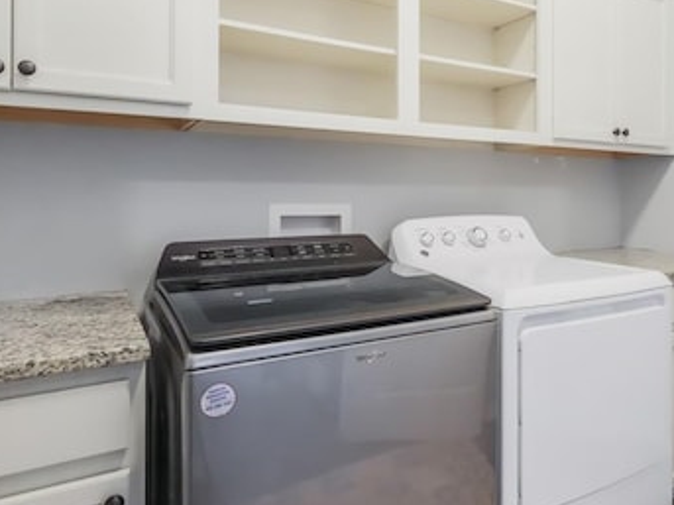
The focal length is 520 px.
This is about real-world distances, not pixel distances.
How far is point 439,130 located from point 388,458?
1.01 meters

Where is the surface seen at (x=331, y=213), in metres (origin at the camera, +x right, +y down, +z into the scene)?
(-0.01, -0.15, 1.88)

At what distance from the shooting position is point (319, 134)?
68.8 inches

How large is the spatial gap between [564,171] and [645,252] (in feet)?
1.75

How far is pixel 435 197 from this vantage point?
80.9 inches

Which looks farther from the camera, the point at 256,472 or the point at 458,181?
the point at 458,181

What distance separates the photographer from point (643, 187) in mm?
2342

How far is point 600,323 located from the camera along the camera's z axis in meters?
1.40

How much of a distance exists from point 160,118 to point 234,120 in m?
0.19

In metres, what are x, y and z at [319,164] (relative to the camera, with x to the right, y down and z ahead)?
(-0.05, -0.32, 1.85)

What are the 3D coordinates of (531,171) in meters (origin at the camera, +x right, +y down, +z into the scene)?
(0.91, -0.37, 2.25)

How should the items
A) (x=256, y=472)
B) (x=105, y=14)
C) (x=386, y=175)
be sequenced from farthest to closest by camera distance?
(x=386, y=175) > (x=105, y=14) > (x=256, y=472)

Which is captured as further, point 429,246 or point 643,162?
point 643,162

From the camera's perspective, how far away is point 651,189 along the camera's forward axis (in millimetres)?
2300

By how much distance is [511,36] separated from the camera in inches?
77.5

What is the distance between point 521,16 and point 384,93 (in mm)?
678

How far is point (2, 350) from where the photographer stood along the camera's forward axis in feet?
3.66

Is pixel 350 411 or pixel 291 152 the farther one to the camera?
pixel 291 152

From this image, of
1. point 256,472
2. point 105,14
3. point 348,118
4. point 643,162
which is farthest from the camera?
point 643,162

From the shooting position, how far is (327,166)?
1.87m

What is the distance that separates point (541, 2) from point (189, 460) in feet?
6.02

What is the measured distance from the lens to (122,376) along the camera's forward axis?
1.13 m

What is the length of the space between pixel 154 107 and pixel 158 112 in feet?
0.05
